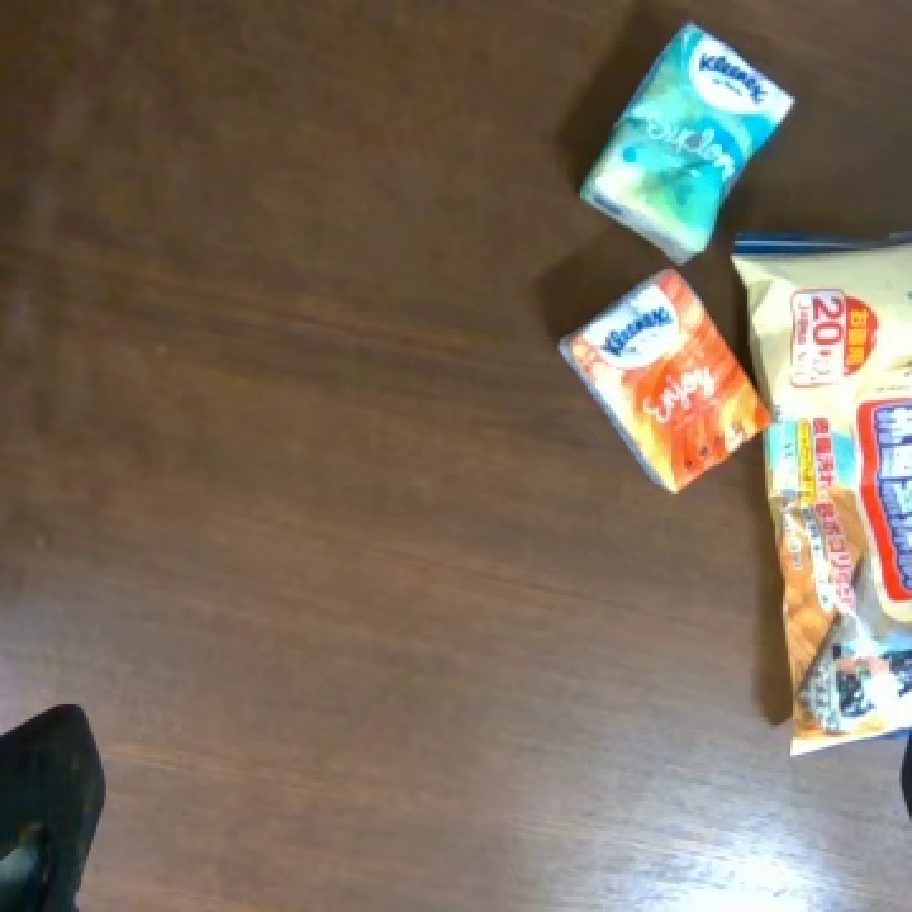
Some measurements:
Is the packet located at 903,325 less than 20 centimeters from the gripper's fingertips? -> No.
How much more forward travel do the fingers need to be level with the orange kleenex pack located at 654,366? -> Around 23.3 centimeters.
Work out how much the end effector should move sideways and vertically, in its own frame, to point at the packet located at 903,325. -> Right 15.6 centimeters / down 2.4 centimeters.
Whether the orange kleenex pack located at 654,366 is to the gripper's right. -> Yes.
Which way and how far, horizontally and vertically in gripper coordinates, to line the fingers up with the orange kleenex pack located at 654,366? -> Right 5.7 centimeters / down 3.7 centimeters.
